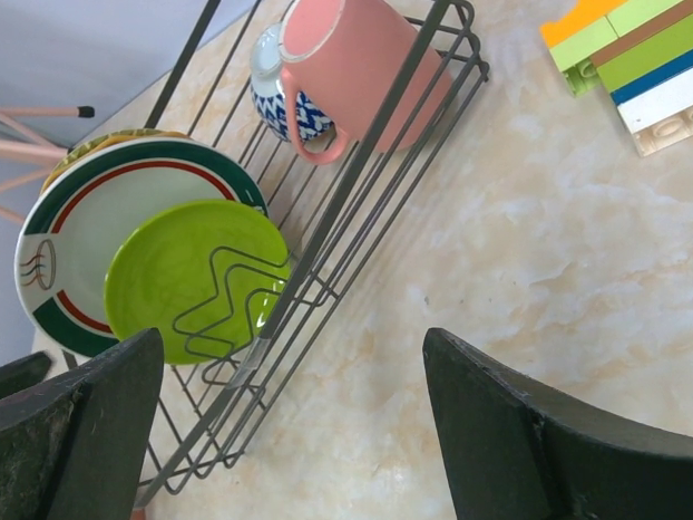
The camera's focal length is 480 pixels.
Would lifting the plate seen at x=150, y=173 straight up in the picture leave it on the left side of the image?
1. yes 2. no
1
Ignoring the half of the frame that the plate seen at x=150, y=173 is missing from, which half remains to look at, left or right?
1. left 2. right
1
